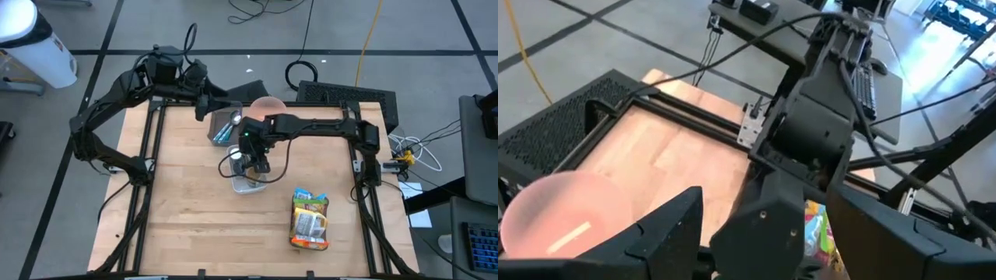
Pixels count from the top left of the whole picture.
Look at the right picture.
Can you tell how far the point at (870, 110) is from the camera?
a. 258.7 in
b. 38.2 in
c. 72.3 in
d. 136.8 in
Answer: b. 38.2 in
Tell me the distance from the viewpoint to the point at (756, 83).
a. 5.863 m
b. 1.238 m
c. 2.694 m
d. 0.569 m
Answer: c. 2.694 m
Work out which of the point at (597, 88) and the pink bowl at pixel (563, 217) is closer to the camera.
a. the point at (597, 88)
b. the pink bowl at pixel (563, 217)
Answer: b. the pink bowl at pixel (563, 217)
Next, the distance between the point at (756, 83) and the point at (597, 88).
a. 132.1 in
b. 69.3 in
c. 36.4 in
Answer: b. 69.3 in
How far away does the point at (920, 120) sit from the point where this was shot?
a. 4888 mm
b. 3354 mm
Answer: b. 3354 mm
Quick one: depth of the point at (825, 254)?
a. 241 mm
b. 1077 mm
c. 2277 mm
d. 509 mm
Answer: d. 509 mm
